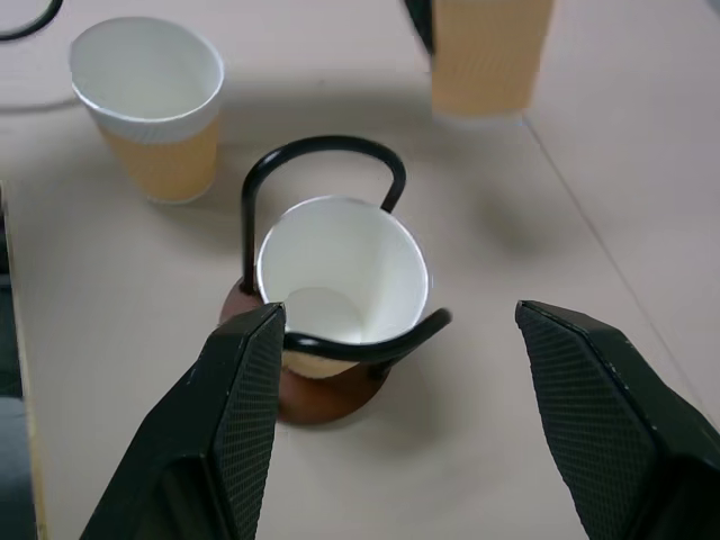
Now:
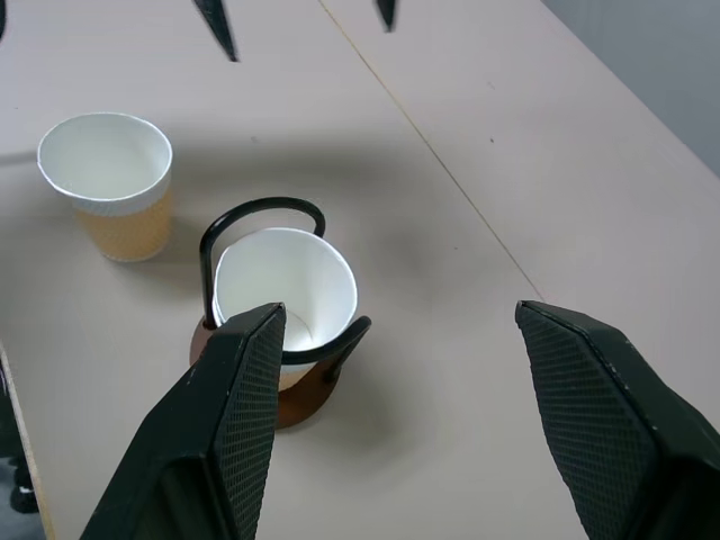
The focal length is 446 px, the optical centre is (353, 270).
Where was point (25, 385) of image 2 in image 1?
[34, 329]
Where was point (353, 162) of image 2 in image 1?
[434, 118]
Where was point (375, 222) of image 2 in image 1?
[452, 190]
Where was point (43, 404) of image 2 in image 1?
[51, 354]
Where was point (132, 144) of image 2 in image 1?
[179, 60]
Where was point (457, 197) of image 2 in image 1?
[552, 173]
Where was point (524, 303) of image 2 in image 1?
on the gripper
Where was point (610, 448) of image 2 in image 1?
on the gripper
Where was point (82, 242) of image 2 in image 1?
[117, 174]
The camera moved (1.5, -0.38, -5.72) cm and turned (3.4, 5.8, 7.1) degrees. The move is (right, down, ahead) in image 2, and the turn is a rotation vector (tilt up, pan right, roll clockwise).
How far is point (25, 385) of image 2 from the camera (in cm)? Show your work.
Same point in image 1: (34, 329)
Lens distortion: small
With the camera's turn undone = (34, 329) rotated by (-3.4, -5.8, -7.1) degrees = (-32, 408)
Shift in x = -32 - 25 = -57 px
Pixels from centre = -32 - 353 = -385 px
Depth = (focal length × move right - pixels from centre × move ahead) / shift = (446 × 1.5 - (-385) × (-5.72)) / (-57) = (669 - 2202.2) / (-57) = -1533.2 / (-57) = 26.9 cm
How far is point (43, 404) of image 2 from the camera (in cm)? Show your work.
Same point in image 1: (51, 354)
Lens distortion: small
With the camera's turn undone = (51, 354) rotated by (-3.4, -5.8, -7.1) degrees = (-10, 433)
Shift in x = -10 - 43 = -53 px
Pixels from centre = -10 - 353 = -363 px
Depth = (focal length × move right - pixels from centre × move ahead) / shift = (446 × 1.5 - (-363) × (-5.72)) / (-53) = (669 - 2076.36) / (-53) = -1407.36 / (-53) = 26.6 cm
